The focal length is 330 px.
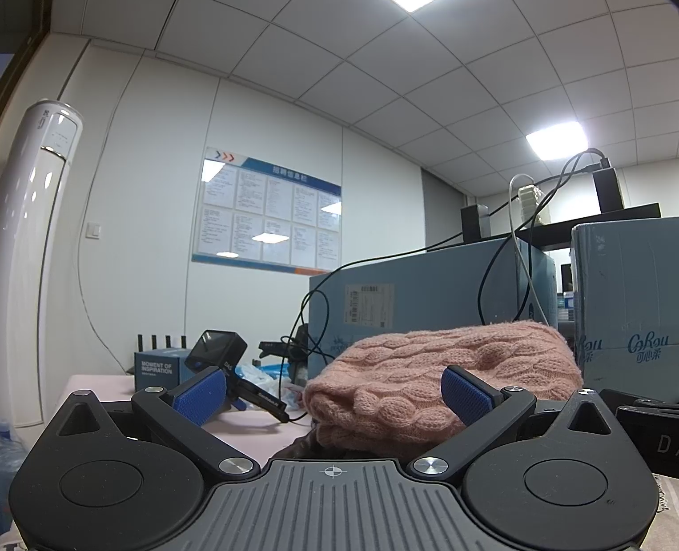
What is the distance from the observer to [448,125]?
272.4 centimetres

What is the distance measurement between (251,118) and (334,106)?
0.742 metres

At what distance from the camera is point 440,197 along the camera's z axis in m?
3.744

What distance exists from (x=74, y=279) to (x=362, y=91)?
2429 millimetres

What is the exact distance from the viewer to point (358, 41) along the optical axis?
1808mm

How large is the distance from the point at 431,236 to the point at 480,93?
168.5 centimetres

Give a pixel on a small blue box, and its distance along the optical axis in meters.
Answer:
(156, 369), 0.562 meters

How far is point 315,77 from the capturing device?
2.199 m

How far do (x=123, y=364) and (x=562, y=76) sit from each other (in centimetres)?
355.6

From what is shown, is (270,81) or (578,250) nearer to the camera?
(578,250)

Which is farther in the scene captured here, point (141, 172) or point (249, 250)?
point (249, 250)

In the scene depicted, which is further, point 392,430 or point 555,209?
point 555,209

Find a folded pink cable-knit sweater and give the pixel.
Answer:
(442, 362)

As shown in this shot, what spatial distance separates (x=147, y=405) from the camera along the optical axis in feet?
0.255

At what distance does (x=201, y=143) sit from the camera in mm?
2026

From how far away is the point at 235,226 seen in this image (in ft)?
7.030

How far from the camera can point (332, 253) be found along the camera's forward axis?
8.670 ft

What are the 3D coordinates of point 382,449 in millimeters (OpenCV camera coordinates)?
(28, 113, 194)

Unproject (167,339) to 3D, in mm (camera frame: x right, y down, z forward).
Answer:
(-966, 357, 1667)
